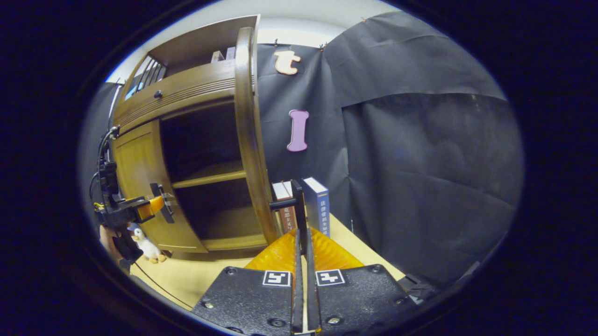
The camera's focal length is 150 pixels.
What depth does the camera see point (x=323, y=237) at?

11.8 centimetres

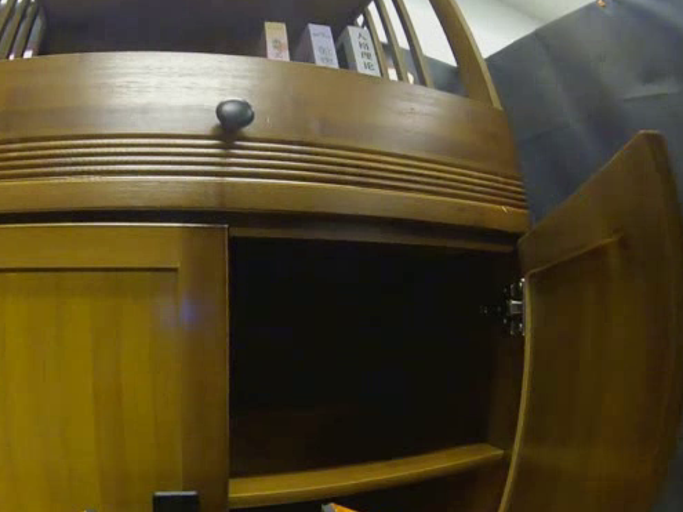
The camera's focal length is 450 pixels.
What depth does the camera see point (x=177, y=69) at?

27.5 centimetres

